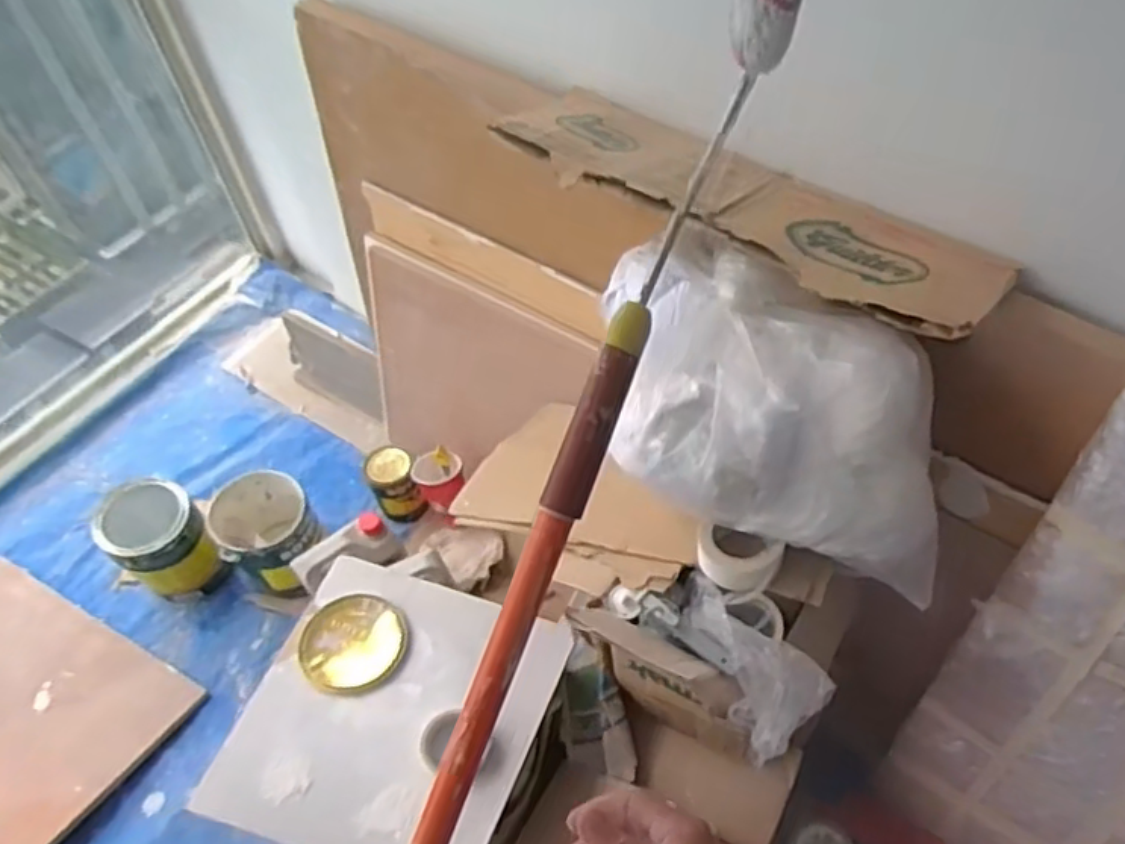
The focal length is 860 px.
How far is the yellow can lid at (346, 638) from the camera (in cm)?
126.7
